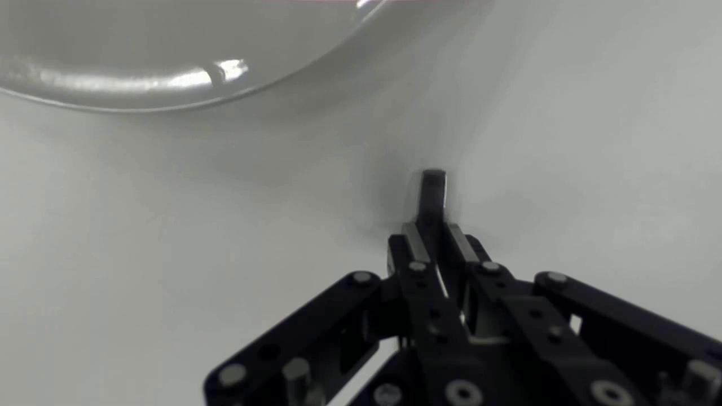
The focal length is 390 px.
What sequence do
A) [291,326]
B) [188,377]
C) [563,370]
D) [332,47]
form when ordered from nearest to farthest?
[563,370] < [291,326] < [332,47] < [188,377]

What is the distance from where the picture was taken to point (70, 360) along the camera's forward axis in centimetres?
21.6

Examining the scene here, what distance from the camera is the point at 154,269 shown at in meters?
0.19

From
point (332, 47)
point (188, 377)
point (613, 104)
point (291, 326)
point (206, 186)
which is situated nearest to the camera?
point (291, 326)

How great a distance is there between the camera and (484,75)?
143 mm

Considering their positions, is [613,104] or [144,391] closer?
[613,104]

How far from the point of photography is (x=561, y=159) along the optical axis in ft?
0.51

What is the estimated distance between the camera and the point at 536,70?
14.2 centimetres

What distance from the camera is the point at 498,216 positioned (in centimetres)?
16.7

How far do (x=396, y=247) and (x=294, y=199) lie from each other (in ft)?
0.17

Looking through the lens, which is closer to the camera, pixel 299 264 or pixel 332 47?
pixel 332 47

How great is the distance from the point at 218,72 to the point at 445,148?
0.09m

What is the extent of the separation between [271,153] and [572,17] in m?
0.12

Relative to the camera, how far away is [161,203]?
0.17 m

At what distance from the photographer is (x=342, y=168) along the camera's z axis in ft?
0.53

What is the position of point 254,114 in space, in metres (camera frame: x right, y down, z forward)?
(-0.040, -0.035, 0.153)

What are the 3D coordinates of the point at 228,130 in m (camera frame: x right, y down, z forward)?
(-0.051, -0.029, 0.156)

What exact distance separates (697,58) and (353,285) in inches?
5.75

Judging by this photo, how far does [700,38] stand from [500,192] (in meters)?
0.09

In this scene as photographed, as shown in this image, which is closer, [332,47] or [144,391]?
[332,47]

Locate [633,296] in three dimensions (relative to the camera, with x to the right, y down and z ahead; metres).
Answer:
(0.130, 0.044, 0.181)

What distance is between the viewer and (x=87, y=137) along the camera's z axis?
16.0cm

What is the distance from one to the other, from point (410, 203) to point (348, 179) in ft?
0.09
